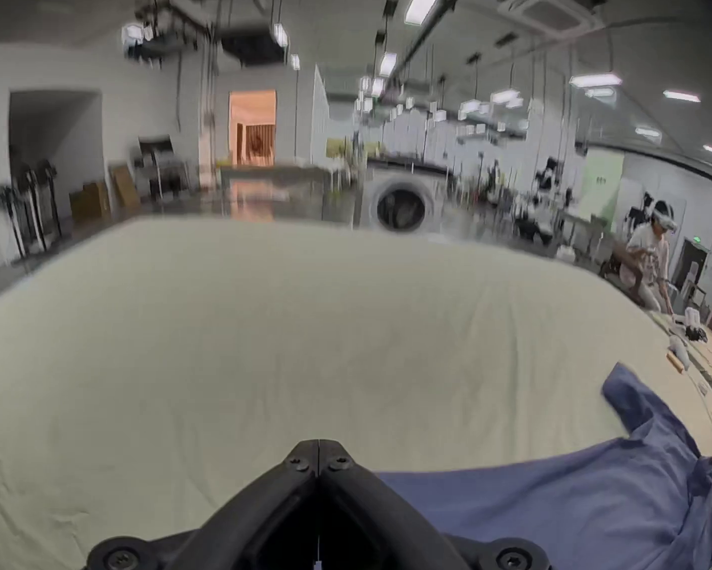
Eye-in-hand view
What depth would a depth sensor at the camera report for the point at (86, 287)? Answer: It's about 38.3 centimetres away.
What depth would a depth sensor at the camera report for the point at (416, 420)? Answer: It's about 25.6 centimetres away.
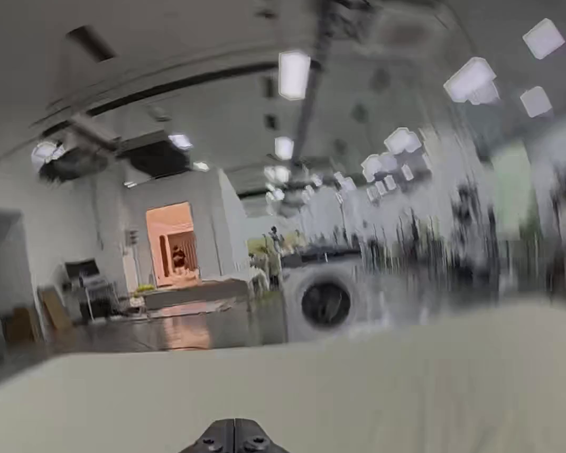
What depth would a depth sensor at the camera report for the point at (135, 347)? Answer: It's about 289.3 centimetres away.
What depth would a depth sensor at the camera report for the point at (387, 368)? Answer: It's about 63.1 centimetres away.
